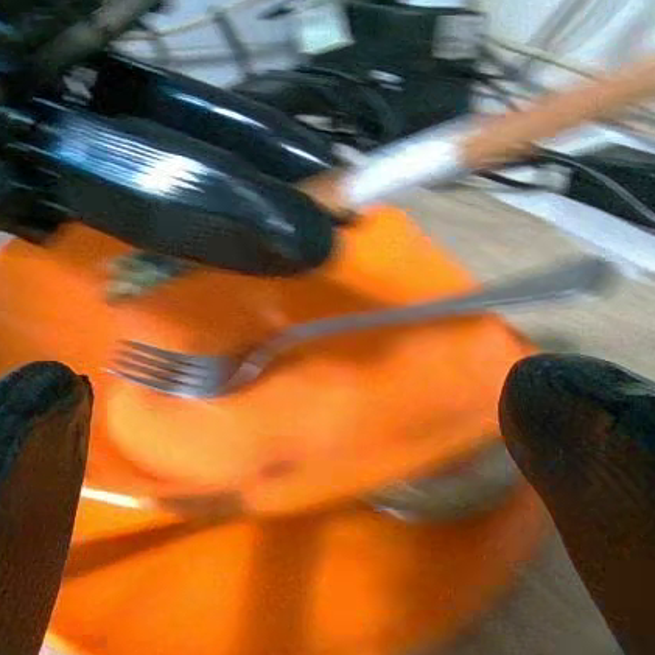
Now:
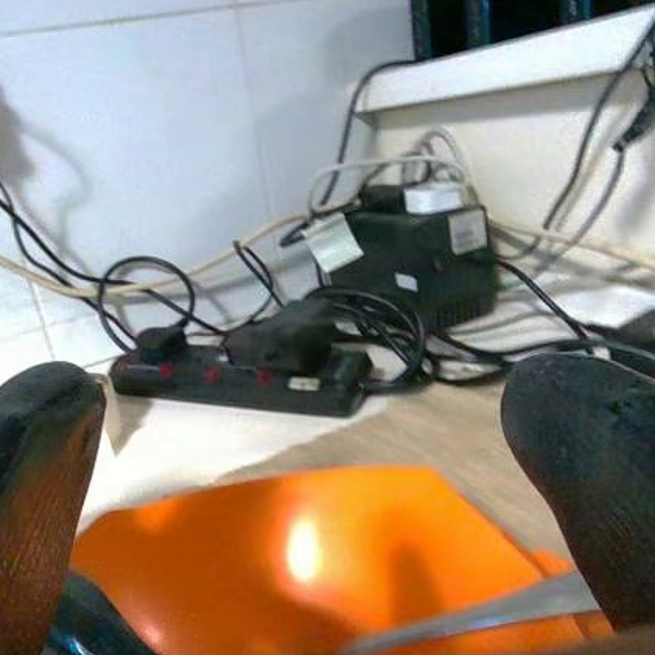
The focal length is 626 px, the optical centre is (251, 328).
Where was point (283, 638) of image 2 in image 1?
[224, 328]
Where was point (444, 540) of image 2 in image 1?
[395, 256]
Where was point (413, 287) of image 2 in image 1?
[392, 84]
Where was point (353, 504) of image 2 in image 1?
hidden
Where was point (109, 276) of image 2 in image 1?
hidden
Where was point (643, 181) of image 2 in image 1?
[648, 6]
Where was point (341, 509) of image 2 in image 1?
hidden
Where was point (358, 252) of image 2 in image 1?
[344, 39]
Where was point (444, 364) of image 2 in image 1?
hidden
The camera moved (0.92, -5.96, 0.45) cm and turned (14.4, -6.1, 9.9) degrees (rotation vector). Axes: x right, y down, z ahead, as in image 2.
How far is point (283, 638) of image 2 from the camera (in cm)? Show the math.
Same point in image 1: (224, 328)
Lens distortion: small
Corrected for the turn = (224, 328) rotated by (-14.4, 6.1, -9.9) degrees = (305, 487)
Parallax in y = 487 - 638 = -151 px
Pixels from centre = 487 - 328 = 159 px
Depth = (focal length · move down - pixels from centre · move ahead) / parallax = (626 · (-5.96) - 159 · 0.45) / (-151) = (-3730.96 - 71.55) / (-151) = -3802.51 / (-151) = 25.2 cm
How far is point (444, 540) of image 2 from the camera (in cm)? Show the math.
Same point in image 1: (395, 256)
Lens distortion: small
Corrected for the turn = (395, 256) rotated by (-14.4, 6.1, -9.9) degrees = (465, 383)
Parallax in y = 383 - 540 = -157 px
Pixels from centre = 383 - 328 = 55 px
Depth = (focal length · move down - pixels from centre · move ahead) / parallax = (626 · (-5.96) - 55 · 0.45) / (-157) = (-3730.96 - 24.75) / (-157) = -3755.71 / (-157) = 23.9 cm
